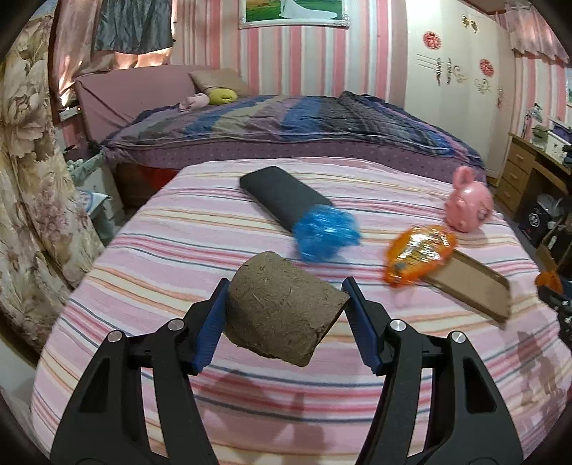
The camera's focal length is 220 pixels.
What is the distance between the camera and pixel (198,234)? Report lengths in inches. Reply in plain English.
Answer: In this image, the depth of pixel (198,234) is roughly 10.4 in.
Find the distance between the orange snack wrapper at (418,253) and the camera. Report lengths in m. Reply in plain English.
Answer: Relative to the camera, the orange snack wrapper at (418,253) sits at a depth of 0.210 m.
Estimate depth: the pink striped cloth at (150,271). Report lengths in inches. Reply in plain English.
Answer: Seen from the camera, the pink striped cloth at (150,271) lies at a depth of 8.4 in.
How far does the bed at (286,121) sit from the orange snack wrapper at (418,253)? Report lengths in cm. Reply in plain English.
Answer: A straight line from the orange snack wrapper at (418,253) to the bed at (286,121) would be 79.7 cm long.
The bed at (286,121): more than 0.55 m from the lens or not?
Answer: Yes
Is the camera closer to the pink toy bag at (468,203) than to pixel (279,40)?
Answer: Yes
